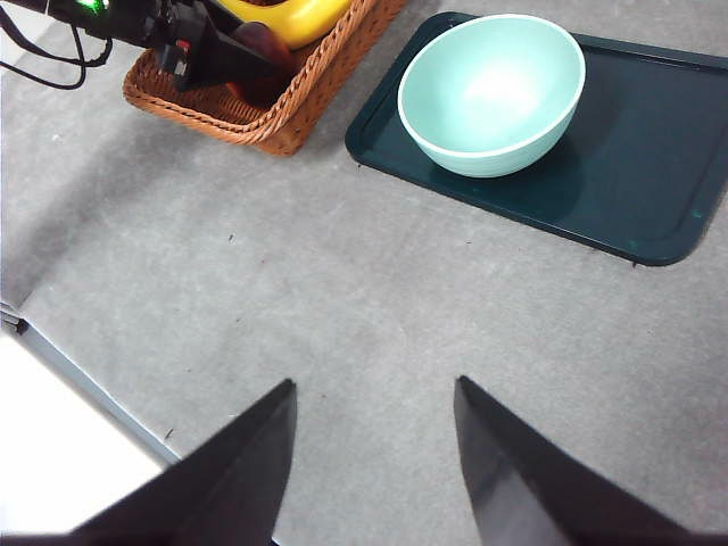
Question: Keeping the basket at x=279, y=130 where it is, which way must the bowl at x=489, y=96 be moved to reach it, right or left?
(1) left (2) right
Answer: 1

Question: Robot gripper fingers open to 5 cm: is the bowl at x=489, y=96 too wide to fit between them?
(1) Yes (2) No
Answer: 1

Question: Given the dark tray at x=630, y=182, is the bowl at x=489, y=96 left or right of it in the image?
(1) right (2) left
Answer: 2

